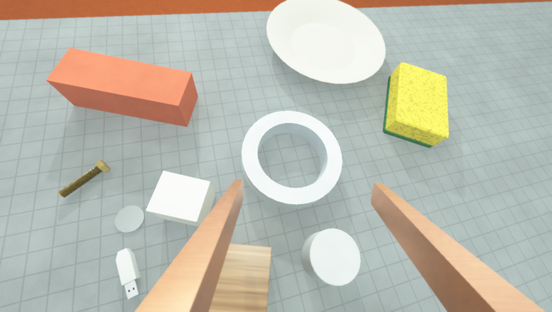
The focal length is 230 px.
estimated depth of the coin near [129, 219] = 215 millimeters
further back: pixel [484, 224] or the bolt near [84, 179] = pixel [484, 224]
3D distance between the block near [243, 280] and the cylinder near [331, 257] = 75 millimeters
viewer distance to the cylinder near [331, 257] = 194 millimeters
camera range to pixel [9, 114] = 242 millimeters
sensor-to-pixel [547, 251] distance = 262 millimeters
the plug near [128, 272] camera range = 191 millimeters
